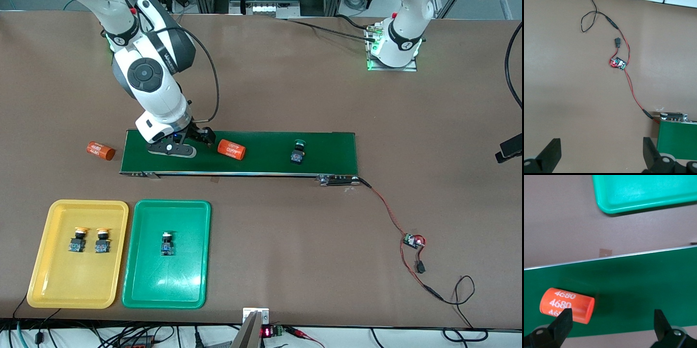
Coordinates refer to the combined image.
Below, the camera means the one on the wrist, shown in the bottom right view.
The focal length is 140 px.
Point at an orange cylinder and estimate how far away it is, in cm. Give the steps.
Location: (566, 305)
Opposite edges: (541, 299), (593, 311)
Span in pixels = √((593 − 541)² + (311 − 299)²) = 53 px
Actual span ≈ 8.8 cm
Depth = focal length × actual span / span in pixels = 140 × 8.8 / 53 = 23.2 cm
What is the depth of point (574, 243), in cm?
31.8
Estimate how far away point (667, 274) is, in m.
0.246
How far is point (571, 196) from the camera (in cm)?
30.1
